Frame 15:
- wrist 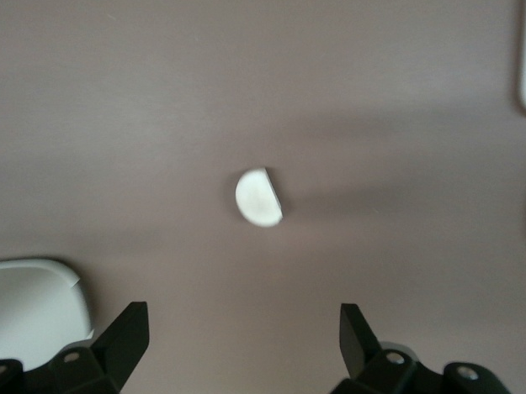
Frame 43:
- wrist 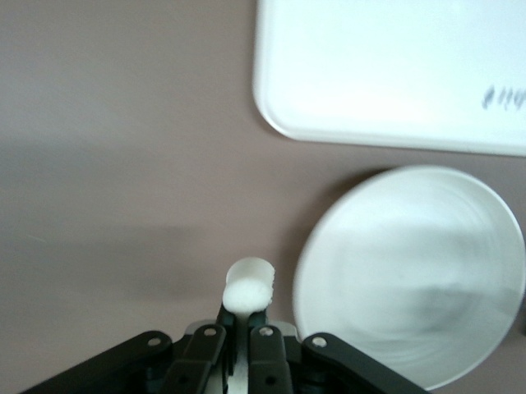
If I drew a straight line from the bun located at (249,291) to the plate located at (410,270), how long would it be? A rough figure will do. 8 inches
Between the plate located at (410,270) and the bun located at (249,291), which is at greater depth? the plate
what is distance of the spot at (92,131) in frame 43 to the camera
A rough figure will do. 9 inches
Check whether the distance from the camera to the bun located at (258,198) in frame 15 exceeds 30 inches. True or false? false
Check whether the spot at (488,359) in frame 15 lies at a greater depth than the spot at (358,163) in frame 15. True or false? true
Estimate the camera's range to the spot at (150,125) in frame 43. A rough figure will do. 9 inches
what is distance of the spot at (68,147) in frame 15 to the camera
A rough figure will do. 15 inches
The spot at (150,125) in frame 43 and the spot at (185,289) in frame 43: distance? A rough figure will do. 5 inches
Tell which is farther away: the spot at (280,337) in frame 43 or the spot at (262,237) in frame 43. the spot at (262,237) in frame 43
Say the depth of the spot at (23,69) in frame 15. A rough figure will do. 14 inches
